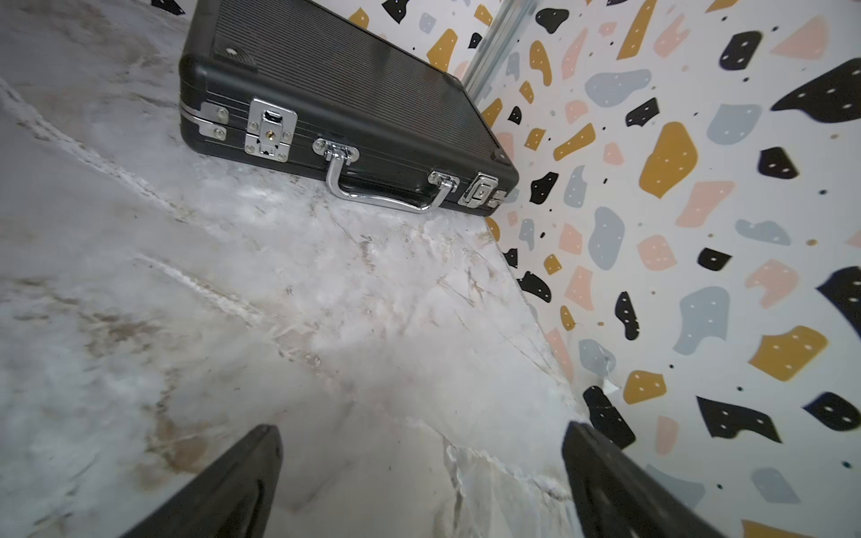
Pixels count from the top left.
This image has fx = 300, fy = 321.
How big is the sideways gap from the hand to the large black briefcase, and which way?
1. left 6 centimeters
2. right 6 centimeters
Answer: 1
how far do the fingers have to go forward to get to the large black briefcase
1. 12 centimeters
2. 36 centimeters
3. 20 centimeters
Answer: 3
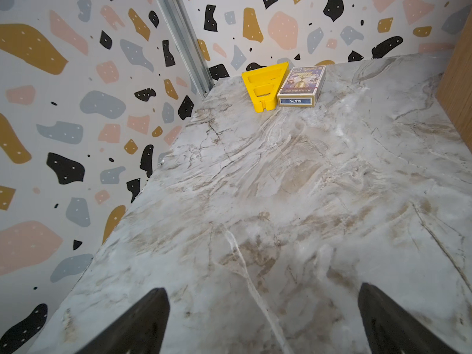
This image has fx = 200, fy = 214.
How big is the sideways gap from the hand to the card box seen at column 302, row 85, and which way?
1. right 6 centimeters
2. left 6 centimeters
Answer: 1
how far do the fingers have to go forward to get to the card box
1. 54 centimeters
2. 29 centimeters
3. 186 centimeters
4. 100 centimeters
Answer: 2
